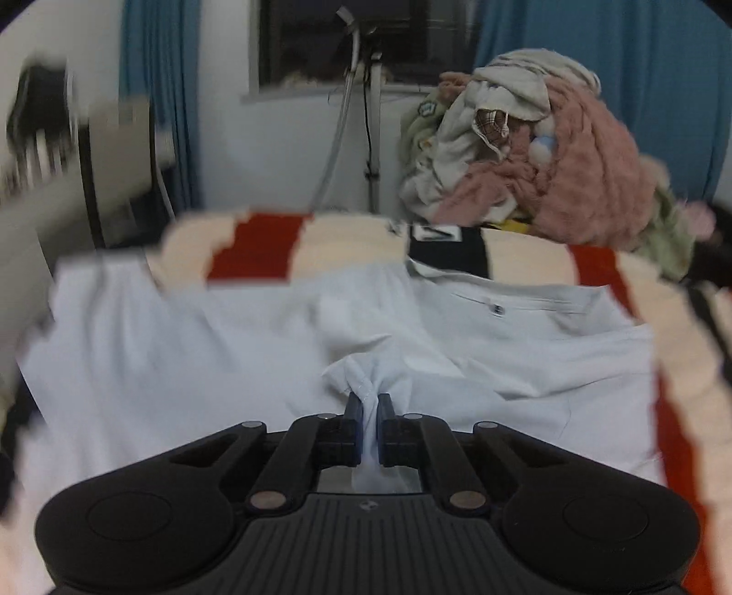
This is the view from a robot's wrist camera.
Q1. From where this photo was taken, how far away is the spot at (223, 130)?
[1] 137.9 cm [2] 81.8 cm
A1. 1

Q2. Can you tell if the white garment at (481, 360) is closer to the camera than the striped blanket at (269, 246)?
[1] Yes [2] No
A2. 1

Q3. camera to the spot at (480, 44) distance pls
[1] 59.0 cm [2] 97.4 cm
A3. 2

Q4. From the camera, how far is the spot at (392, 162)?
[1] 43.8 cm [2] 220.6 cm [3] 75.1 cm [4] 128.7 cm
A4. 4

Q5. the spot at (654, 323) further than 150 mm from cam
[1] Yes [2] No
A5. 1

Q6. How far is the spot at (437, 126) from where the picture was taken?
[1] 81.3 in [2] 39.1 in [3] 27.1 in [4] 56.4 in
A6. 2

